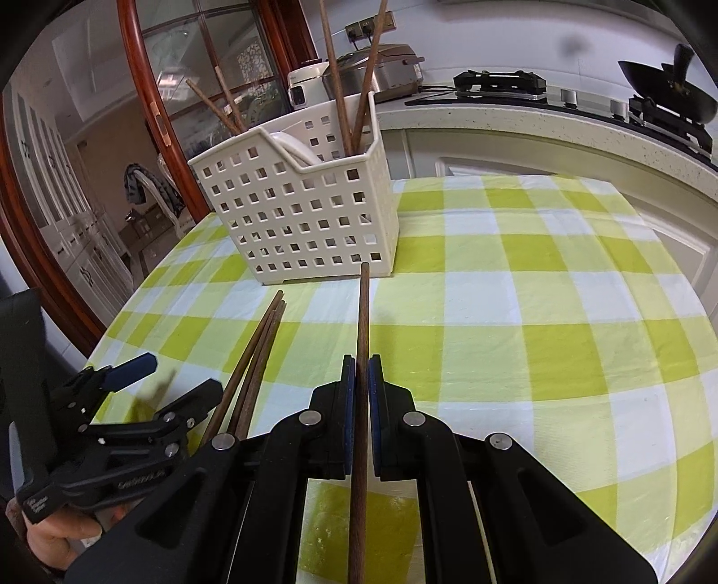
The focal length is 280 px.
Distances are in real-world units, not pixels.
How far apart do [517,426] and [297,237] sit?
0.679 ft

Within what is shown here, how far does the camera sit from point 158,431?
9.8 centimetres

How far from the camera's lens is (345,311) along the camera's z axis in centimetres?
22.0

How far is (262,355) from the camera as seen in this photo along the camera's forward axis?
203 mm

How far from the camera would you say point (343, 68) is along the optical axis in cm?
61.8

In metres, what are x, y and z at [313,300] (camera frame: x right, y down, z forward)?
(-0.042, 0.003, 0.239)

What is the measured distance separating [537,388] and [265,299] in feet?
0.786

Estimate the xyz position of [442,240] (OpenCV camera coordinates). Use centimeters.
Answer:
(7.9, -5.6, 25.8)

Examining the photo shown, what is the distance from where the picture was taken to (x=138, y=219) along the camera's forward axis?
398.2 centimetres

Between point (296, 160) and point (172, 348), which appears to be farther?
point (172, 348)

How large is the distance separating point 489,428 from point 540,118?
419 millimetres

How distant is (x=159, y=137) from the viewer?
2.465 feet

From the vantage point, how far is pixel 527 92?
1.324 ft

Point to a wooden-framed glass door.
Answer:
(180, 90)

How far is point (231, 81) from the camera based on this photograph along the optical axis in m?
0.891

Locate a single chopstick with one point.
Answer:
(362, 324)

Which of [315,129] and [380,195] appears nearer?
[380,195]

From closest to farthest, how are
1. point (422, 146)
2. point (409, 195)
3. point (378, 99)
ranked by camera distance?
1. point (409, 195)
2. point (422, 146)
3. point (378, 99)

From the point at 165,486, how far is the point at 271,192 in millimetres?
202
